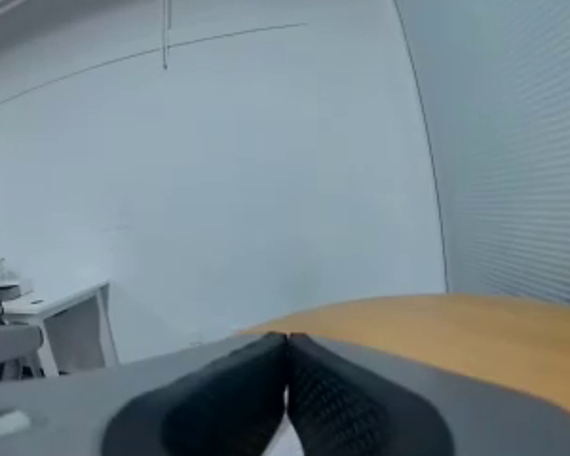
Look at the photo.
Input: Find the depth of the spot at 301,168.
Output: Roughly 154.8 cm from the viewpoint.
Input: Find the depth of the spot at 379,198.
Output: Roughly 152.8 cm from the viewpoint.
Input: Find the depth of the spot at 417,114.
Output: Roughly 125.3 cm from the viewpoint.
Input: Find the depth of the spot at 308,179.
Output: Roughly 155.0 cm from the viewpoint.
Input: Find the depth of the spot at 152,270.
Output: Roughly 164.3 cm from the viewpoint.
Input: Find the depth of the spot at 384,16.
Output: Roughly 132.1 cm from the viewpoint.
